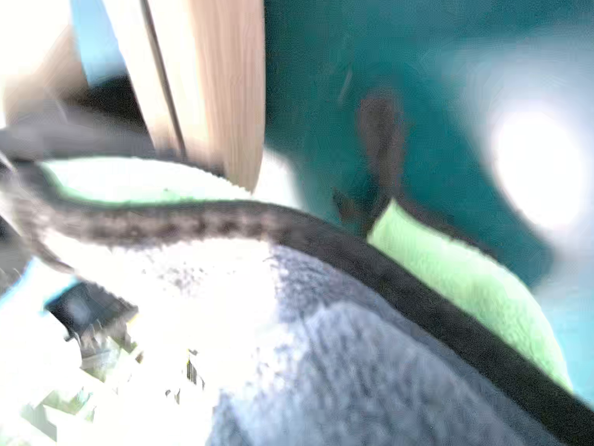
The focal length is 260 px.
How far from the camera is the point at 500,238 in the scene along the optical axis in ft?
0.417

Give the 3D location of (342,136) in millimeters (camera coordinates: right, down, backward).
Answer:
(22, -41, -133)

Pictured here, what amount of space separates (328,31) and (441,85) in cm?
4.9

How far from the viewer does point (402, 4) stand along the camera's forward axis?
0.094 meters

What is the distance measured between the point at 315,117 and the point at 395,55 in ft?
0.143

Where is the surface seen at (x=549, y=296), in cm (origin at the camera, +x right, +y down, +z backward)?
(11.7, 3.2, -13.3)

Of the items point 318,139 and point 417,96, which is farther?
point 318,139

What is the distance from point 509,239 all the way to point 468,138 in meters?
0.050

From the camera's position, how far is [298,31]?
0.373ft

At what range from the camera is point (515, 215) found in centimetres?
11.8

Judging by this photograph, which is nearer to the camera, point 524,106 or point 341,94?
point 524,106

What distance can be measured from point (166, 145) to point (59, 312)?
331 mm

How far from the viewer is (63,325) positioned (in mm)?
282

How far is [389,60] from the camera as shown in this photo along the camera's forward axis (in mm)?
105

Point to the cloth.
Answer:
(371, 350)

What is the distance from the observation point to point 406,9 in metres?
0.094

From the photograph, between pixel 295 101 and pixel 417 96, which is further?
pixel 295 101

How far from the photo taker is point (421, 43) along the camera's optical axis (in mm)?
98
